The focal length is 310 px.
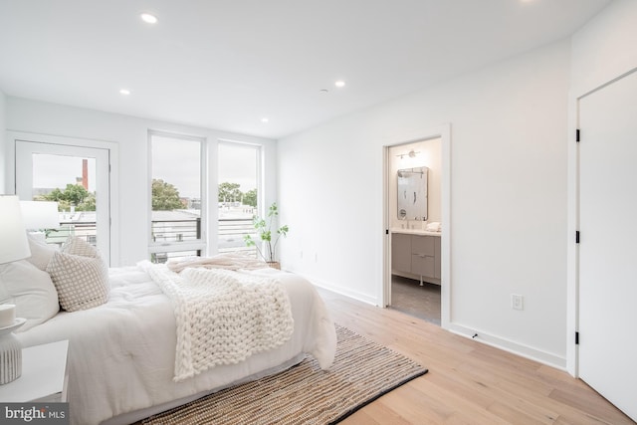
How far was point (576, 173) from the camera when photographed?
2.18 metres

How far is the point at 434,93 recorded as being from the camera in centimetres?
315

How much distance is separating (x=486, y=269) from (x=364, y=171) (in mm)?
1813

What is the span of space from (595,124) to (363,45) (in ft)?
5.56

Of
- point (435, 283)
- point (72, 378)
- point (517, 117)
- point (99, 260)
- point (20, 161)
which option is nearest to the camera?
point (72, 378)

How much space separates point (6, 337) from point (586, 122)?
10.9 ft

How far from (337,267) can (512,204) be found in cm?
240

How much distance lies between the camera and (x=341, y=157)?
4281mm

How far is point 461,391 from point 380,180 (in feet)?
7.57

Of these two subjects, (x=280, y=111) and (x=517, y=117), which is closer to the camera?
(x=517, y=117)

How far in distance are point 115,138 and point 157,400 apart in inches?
142

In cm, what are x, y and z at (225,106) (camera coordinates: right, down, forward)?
(-115, -132, 379)

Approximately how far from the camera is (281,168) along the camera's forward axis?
18.1 feet

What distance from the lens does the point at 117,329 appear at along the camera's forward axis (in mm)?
1606

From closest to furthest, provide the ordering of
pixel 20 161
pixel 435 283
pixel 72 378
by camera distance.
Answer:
pixel 72 378
pixel 20 161
pixel 435 283

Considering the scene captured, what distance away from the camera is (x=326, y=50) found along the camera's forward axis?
8.09 feet

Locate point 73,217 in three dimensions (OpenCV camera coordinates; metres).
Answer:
(-3.07, 0.06, 3.83)

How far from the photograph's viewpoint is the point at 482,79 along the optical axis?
277 centimetres

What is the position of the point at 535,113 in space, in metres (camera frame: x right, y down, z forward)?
(1.73, -0.78, 2.44)

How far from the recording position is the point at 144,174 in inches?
169

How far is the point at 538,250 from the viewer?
2438mm

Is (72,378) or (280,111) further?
(280,111)

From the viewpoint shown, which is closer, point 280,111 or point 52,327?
point 52,327
